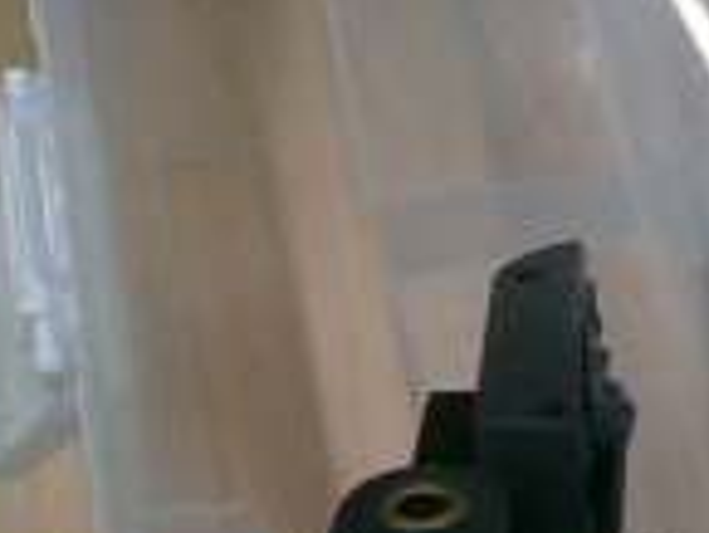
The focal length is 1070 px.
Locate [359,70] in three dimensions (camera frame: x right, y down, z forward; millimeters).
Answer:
(3, -60, 333)

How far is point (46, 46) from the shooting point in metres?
0.222

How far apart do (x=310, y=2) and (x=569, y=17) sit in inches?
3.25

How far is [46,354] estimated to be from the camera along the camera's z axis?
0.642ft

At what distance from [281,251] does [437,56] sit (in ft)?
0.265

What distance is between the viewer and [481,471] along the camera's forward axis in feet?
0.248

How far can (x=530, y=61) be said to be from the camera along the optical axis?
1.093 feet

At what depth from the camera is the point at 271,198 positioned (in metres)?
0.317

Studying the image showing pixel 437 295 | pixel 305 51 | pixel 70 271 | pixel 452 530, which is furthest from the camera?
pixel 305 51

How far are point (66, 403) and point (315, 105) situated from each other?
0.148m

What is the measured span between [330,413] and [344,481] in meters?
0.019

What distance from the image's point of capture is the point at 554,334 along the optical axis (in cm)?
8.7

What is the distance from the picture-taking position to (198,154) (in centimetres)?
32.3

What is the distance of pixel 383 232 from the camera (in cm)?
31.1

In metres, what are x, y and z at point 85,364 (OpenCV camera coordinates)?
(-0.044, 0.017, 0.195)

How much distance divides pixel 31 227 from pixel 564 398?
0.478 ft

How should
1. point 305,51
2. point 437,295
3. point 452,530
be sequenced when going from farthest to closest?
point 305,51 → point 437,295 → point 452,530

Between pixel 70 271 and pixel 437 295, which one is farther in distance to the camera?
pixel 437 295

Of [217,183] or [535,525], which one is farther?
[217,183]

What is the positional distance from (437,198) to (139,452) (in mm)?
146

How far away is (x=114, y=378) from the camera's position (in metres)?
0.199

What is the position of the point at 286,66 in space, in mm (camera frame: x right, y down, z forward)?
(-19, -61, 335)
